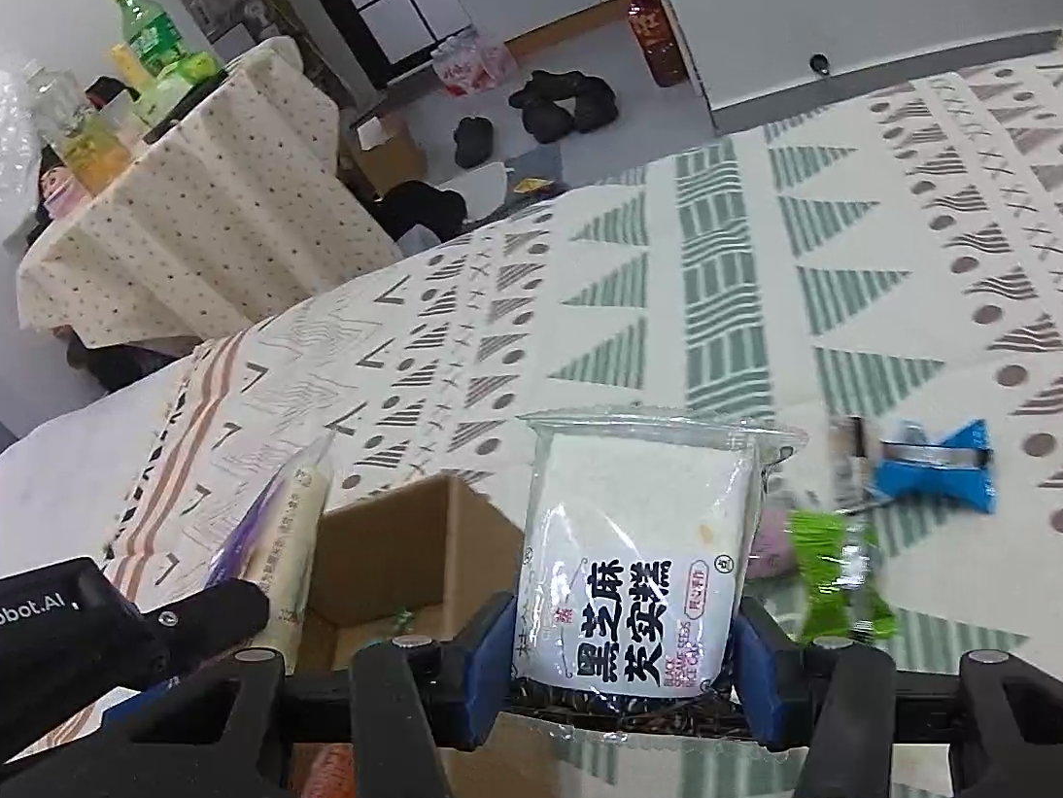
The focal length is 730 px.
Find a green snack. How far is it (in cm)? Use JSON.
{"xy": [839, 582], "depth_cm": 28.2}
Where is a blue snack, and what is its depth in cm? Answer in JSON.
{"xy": [936, 466], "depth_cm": 30.8}
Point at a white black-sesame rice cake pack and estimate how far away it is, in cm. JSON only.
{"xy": [639, 563], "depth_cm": 12.0}
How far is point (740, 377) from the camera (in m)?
0.421
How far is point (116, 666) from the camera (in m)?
0.133
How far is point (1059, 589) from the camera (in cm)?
26.4
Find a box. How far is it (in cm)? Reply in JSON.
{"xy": [411, 563], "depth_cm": 35.7}
